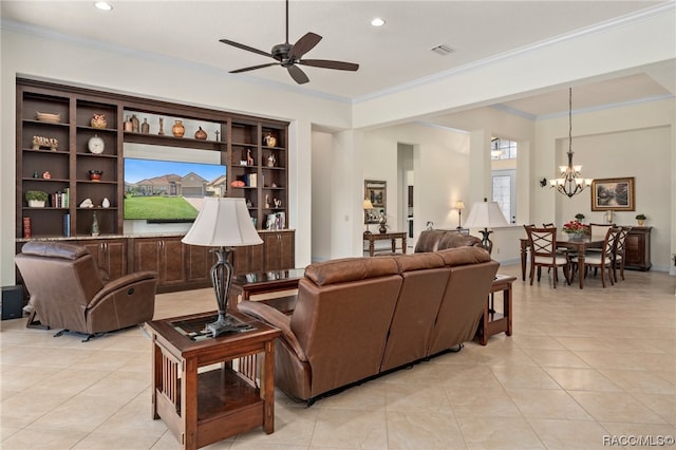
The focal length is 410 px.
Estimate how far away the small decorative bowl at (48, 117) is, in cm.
509.0
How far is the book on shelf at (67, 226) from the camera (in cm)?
525.8
